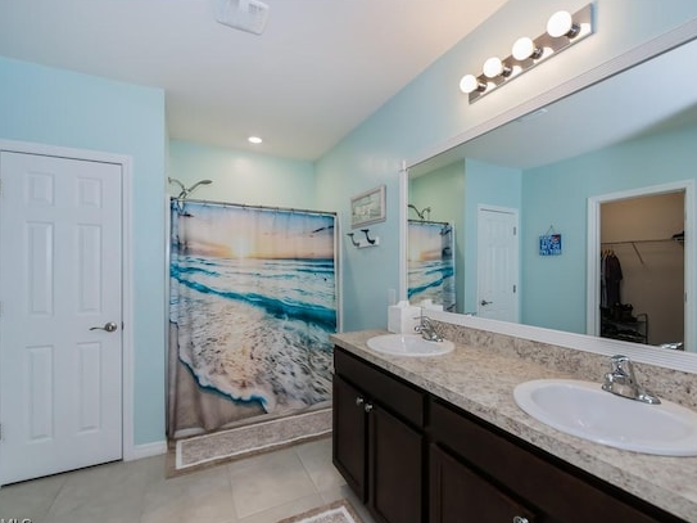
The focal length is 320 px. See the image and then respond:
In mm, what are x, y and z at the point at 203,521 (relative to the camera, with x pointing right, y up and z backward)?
(-717, -1286, -1589)

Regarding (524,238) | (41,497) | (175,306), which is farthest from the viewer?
(175,306)

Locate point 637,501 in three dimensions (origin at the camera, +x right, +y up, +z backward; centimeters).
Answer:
(57, -47, -61)

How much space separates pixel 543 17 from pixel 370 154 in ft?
4.63

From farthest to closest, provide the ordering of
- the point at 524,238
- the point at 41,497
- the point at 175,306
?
the point at 175,306
the point at 41,497
the point at 524,238

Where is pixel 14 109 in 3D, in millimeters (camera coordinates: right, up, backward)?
(-1959, 888, -1946)

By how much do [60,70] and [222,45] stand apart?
3.61ft

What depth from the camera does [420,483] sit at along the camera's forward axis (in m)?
1.17

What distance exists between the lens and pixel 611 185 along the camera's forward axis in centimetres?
115

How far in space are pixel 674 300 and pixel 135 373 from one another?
2.78 m

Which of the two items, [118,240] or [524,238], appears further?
[118,240]

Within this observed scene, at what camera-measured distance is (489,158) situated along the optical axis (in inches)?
62.3

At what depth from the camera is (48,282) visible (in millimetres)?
1995

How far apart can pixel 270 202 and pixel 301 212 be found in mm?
763

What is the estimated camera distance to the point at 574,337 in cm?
120

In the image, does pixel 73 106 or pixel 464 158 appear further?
pixel 73 106

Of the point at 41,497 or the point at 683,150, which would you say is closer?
the point at 683,150

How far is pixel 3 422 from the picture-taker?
1887mm

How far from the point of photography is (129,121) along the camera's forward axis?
2.19 metres

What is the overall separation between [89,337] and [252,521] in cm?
149

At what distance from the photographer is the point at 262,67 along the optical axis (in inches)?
78.3

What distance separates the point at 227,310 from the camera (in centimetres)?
262

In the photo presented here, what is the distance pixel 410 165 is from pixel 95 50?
1.91 meters
